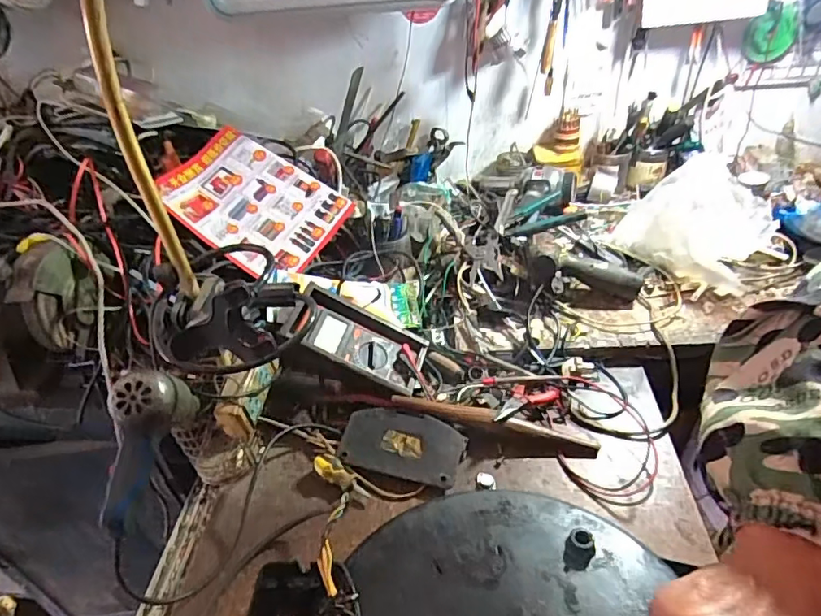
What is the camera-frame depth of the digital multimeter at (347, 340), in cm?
76.7
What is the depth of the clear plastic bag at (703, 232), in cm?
93.5
